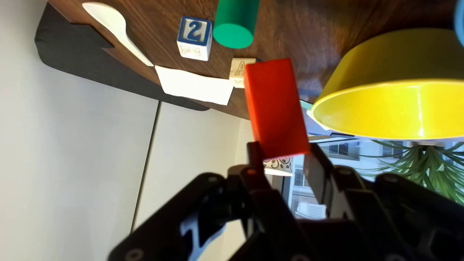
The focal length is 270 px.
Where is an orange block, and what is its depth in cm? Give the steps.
Position in the image: (271, 91)
Edge pixels: (264, 62), (284, 156)
Size in pixels = sqrt((284 - 264)^2 + (156 - 62)^2) = 96 px
Actual size ≈ 5.9 cm
Distance from the camera = focal length * actual size / size in pixels = 270 * 5.9 / 96 = 16.6 cm
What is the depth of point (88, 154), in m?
1.507
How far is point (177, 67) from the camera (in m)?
0.392
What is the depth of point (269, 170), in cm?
51.9
